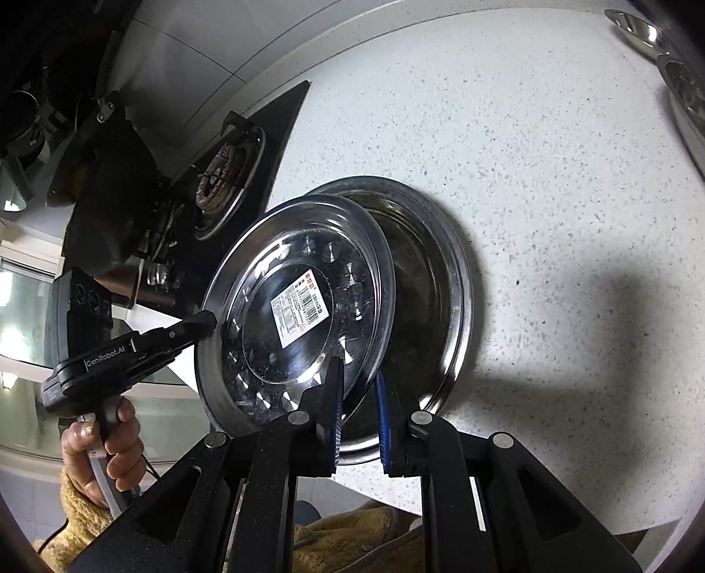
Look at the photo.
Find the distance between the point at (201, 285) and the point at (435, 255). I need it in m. Close to 0.320 m.
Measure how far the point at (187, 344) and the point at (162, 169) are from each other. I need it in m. About 0.859 m apart.
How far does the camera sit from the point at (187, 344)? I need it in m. Approximately 0.181 m.
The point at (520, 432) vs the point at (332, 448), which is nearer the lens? The point at (332, 448), it seems.
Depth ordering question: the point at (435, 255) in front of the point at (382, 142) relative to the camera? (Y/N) Y.
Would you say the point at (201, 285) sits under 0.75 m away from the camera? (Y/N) Y.
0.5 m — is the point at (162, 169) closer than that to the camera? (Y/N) N.
